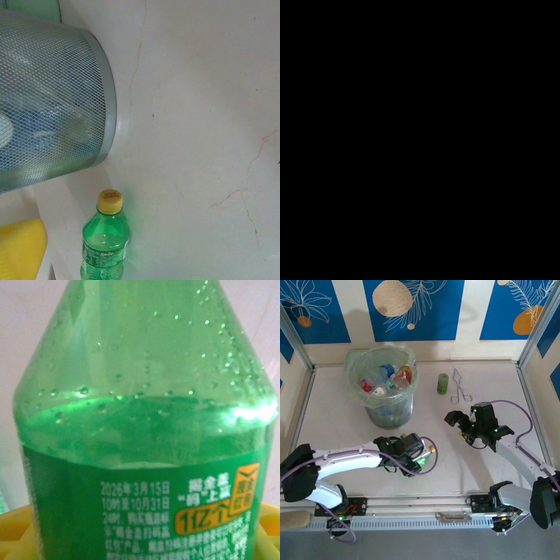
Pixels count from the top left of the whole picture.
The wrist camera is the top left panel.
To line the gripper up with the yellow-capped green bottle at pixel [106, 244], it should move 6.8 cm to the left and 16.4 cm down.
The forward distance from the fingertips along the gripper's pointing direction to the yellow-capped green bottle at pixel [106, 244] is 13.5 cm.
